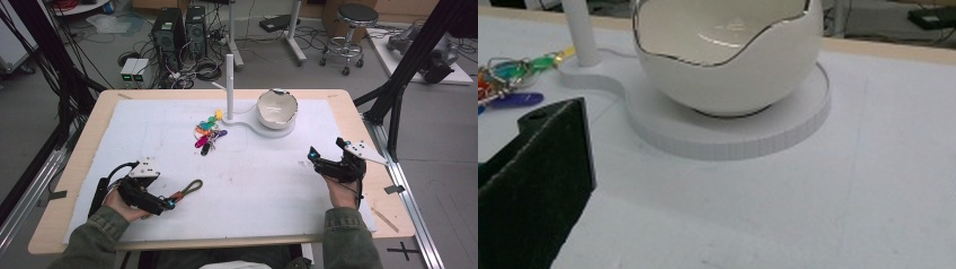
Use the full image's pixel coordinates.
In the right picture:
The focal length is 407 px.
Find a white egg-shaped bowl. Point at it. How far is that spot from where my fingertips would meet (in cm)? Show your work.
Where the fingertips would meet: pixel (764, 130), depth: about 11.2 cm
White egg-shaped bowl: pixel (730, 29), depth: about 31.9 cm
Forward = object depth - fingertip depth = 31.9 - 11.2 = 20.7 cm
Right of the fingertips: about -1.0 cm
Down from the fingertips: about -6.4 cm
Distance = sqrt(forward^2 + right^2 + down^2) = sqrt(20.7^2 + (-1.0)^2 + (-6.4)^2) = 21.7 cm
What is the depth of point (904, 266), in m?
0.197
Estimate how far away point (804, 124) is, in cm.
28.4
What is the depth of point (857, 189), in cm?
24.4
